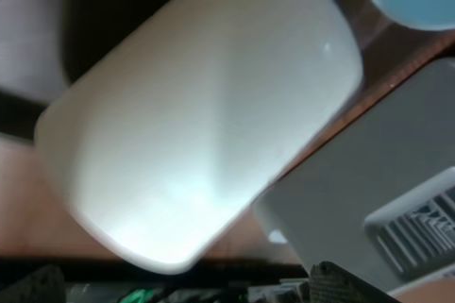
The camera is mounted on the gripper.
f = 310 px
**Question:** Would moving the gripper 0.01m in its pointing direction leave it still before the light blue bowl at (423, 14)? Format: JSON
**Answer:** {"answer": true}

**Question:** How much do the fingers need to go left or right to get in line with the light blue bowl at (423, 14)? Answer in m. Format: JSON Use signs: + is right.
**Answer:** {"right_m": 0.068}

